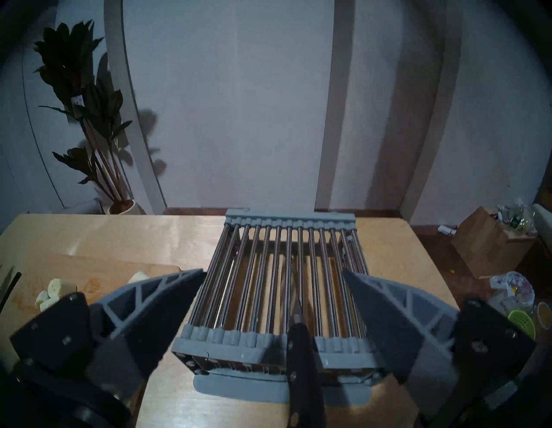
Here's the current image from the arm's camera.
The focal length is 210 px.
> Distance, the point at (377, 139) to the point at (180, 117) in centimetres? Answer in a sentence.
It comes to 140.8 cm.
> Could you tell me how far apart the point at (259, 375) and the point at (363, 366) really are in centimetres? Tell me briefly.
Around 12.4 cm.
> If you measured from the camera, would the point at (363, 366) or the point at (180, 117) be closer? Answer in a sentence.
That would be the point at (363, 366).
> Between the point at (120, 88) and the point at (259, 375), which is further from where the shot was taken? Answer in a sentence.
I think the point at (120, 88).
